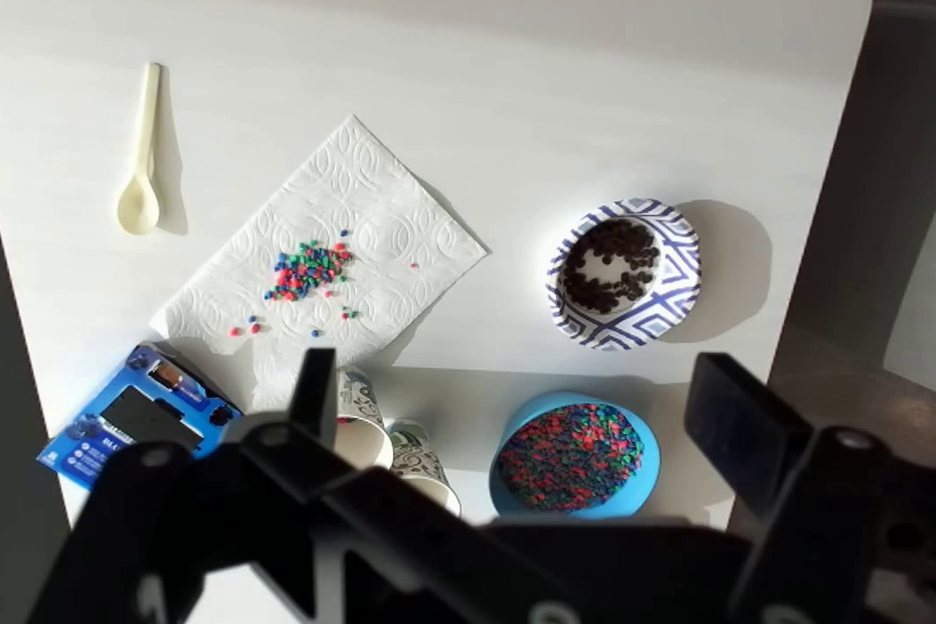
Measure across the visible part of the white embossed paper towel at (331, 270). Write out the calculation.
True size ≈ 23.1 cm
Opposite edges: (253, 349), (419, 184)
Size in the image = √((419 - 253)² + (349 - 184)²) = 234 px
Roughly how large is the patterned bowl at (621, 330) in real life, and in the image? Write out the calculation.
True size ≈ 15.0 cm
Opposite edges: (547, 274), (700, 274)
Size in the image = 700 - 547 = 153 px
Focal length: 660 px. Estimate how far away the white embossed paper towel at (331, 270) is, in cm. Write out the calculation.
Depth = focal length · true size / size in the image = 660 · 23.1 / 234 = 65.2 cm
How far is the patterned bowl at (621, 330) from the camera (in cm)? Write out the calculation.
Depth = focal length · true size / size in the image = 660 · 15.0 / 153 = 64.7 cm
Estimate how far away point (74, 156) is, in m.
0.565
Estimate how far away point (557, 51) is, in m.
0.556
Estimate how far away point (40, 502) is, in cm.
139.1
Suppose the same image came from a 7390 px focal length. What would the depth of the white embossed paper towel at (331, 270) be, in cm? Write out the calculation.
Depth = focal length · true size / size in the image = 7390 · 23.1 / 234 = 729.5 cm
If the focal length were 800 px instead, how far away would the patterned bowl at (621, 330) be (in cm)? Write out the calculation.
Depth = focal length · true size / size in the image = 800 · 15.0 / 153 = 78.4 cm
